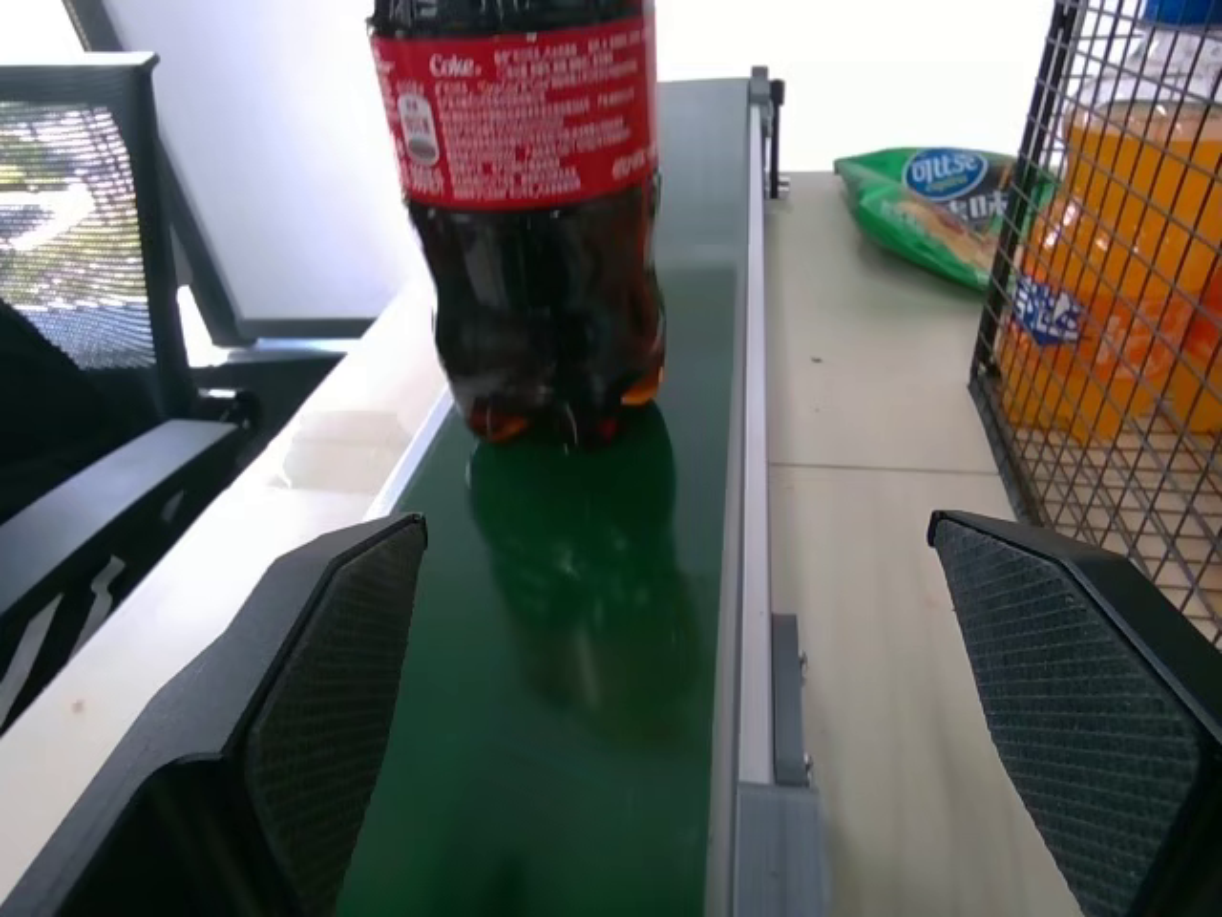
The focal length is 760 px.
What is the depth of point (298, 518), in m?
0.296
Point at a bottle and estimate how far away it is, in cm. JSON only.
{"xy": [520, 104], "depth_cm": 15.2}
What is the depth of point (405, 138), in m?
0.167
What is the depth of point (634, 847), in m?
0.113
